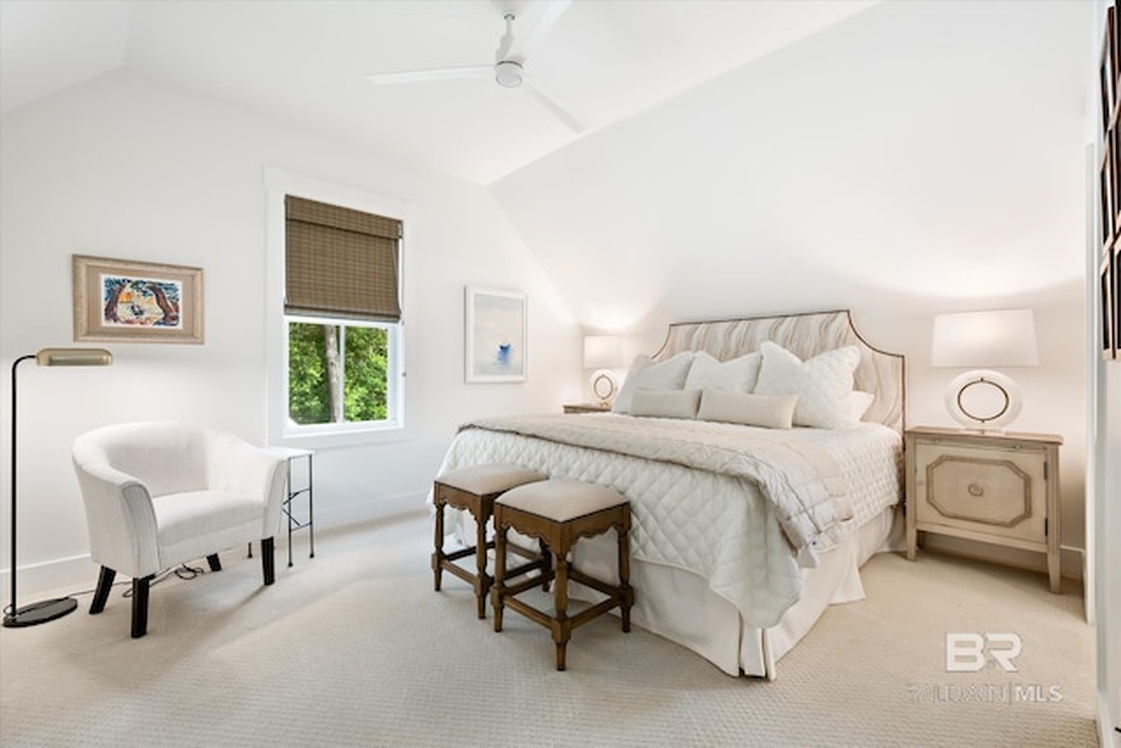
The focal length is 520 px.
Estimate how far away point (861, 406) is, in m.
3.361
